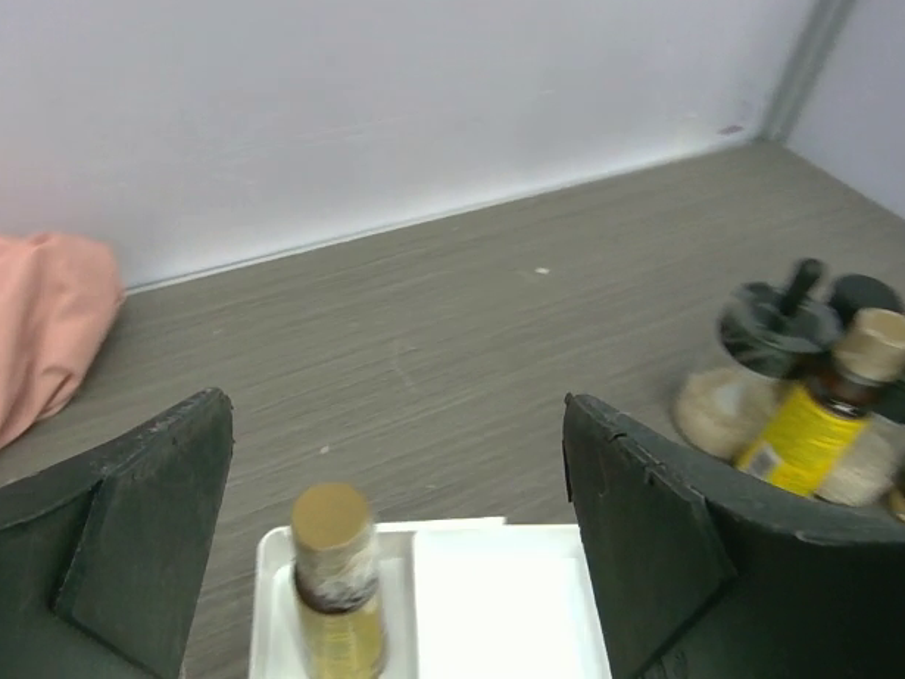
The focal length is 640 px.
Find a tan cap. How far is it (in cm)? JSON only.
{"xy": [882, 343], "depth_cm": 30.5}
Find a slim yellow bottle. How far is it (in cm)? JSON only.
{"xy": [817, 424], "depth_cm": 34.5}
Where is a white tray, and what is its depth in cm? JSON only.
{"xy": [280, 638], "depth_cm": 33.7}
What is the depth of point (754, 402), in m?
0.390
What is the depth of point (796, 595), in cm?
6.1
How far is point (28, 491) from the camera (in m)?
0.086
